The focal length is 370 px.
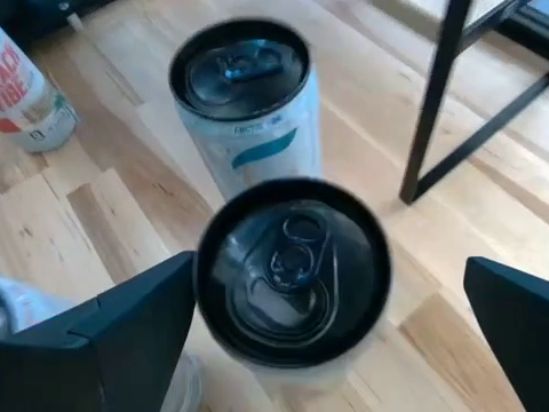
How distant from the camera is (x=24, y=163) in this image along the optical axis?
351 mm

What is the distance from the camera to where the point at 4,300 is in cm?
10.9

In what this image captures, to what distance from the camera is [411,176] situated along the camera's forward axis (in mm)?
243

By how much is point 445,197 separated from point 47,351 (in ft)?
0.894

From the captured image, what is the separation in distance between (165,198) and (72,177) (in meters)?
0.092

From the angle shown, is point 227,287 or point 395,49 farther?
point 395,49

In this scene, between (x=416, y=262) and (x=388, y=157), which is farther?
(x=388, y=157)

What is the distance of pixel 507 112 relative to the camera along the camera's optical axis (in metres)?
0.296

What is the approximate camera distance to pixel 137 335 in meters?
0.072

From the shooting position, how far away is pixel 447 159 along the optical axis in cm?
28.3

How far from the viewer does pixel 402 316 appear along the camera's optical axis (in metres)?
0.235

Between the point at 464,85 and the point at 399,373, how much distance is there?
0.251 meters

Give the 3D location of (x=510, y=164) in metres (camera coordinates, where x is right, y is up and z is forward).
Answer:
(0.185, 0.033, 0.274)

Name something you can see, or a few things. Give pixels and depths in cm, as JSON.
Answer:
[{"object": "black-topped can", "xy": [295, 272], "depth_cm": 9.9}, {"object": "thin black post", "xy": [436, 94], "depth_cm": 17.6}]

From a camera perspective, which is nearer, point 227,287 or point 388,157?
point 227,287

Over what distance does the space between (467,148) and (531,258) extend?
0.319 ft

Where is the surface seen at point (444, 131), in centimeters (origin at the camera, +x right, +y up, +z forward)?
(14.2, 6.3, 29.8)

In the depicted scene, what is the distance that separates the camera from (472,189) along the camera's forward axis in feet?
0.883
